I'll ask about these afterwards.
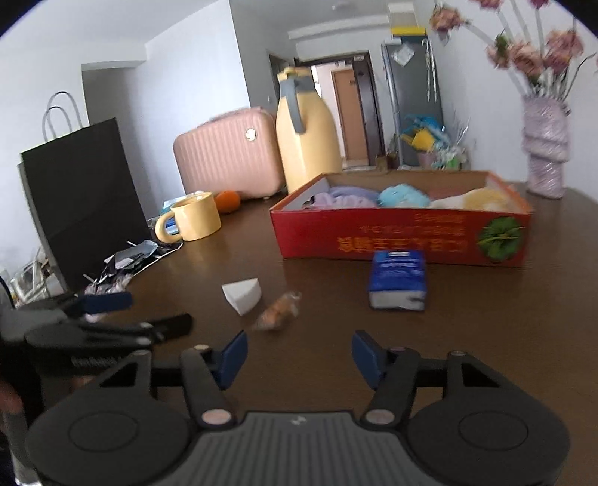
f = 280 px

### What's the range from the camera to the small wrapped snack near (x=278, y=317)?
about 10.5 in

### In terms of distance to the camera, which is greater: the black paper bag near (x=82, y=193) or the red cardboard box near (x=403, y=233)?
the black paper bag

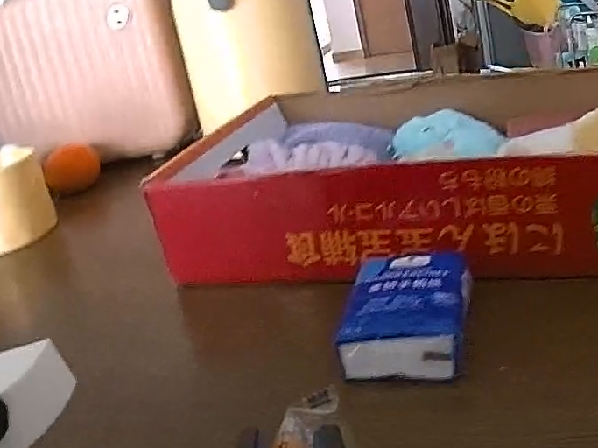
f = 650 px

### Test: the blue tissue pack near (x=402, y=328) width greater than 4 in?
no

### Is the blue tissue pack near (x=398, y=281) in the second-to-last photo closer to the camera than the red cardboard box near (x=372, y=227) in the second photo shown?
yes

